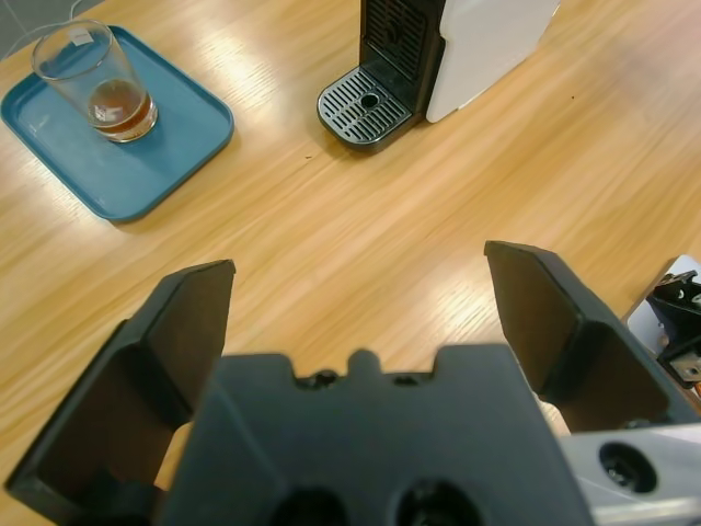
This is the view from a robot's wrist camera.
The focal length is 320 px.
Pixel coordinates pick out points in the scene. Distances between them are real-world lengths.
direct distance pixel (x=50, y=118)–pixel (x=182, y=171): 170 millimeters
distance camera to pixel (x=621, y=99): 381 millimeters
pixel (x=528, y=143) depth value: 359 millimeters
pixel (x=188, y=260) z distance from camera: 311 millimeters
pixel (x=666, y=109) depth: 379 millimeters
